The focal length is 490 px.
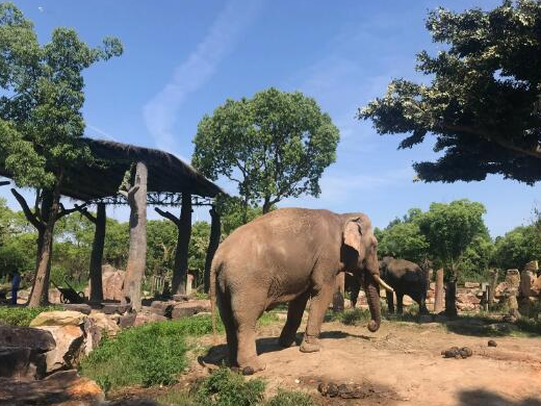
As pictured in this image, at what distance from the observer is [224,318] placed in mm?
8738

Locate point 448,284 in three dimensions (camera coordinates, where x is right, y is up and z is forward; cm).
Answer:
(581, -266, 1594)

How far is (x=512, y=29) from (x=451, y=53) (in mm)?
2004

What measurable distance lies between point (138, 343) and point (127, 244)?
40.9m

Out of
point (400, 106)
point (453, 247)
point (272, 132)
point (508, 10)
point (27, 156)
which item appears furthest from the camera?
point (453, 247)

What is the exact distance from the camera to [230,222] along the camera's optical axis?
1064 inches

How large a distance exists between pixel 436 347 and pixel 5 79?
17.3 m

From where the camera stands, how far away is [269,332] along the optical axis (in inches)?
495

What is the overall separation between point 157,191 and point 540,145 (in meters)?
19.1

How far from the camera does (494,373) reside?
291 inches

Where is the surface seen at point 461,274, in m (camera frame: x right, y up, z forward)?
(14.63, -5.46, 37.54)

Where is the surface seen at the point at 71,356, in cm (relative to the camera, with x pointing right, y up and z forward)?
(-398, -307, 985)

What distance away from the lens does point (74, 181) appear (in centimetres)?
2341

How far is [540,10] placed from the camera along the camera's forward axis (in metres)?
11.6

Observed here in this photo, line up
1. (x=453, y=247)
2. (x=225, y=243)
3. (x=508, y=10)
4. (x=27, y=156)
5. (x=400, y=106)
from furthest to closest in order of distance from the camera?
(x=453, y=247), (x=27, y=156), (x=400, y=106), (x=508, y=10), (x=225, y=243)

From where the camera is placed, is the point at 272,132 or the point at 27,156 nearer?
the point at 27,156

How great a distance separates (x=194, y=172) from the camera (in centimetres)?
2243

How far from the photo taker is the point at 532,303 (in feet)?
62.0

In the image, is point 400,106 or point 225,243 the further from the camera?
point 400,106

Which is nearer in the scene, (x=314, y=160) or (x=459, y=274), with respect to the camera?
(x=314, y=160)

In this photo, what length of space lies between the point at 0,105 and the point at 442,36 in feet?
51.0

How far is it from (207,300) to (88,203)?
10.1m

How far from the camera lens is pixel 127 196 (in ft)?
64.8
